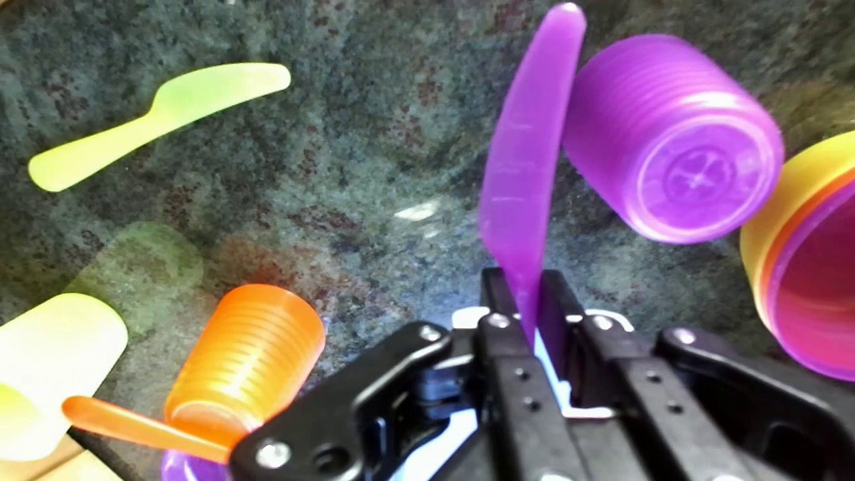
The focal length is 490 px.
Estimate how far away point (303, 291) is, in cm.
32.2
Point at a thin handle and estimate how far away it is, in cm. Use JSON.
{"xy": [93, 415], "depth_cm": 25.7}
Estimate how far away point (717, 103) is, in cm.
16.2
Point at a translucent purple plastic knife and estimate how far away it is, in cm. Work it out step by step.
Location: (526, 135)
Endpoints: (487, 162), (554, 173)
Size in the image = √((554 − 487)² + (173 − 162)²) = 68 px
Actual size ≈ 2.1 cm
Depth = focal length × actual size / size in the image = 490 × 2.1 / 68 = 15.1 cm
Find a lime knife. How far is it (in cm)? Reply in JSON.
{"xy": [215, 87], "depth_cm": 25.8}
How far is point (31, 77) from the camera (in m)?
0.266
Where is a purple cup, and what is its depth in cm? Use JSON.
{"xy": [672, 144], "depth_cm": 16.7}
